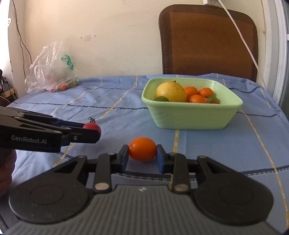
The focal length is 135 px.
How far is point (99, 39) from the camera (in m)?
0.493
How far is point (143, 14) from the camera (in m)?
0.401
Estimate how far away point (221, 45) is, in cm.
36.6
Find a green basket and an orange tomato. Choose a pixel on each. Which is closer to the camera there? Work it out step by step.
Green basket: at (189, 115), depth ≈ 19.3 cm
Orange tomato: at (142, 148), depth ≈ 13.5 cm
Compare the depths: 13.5 < 19.3
Answer: orange tomato
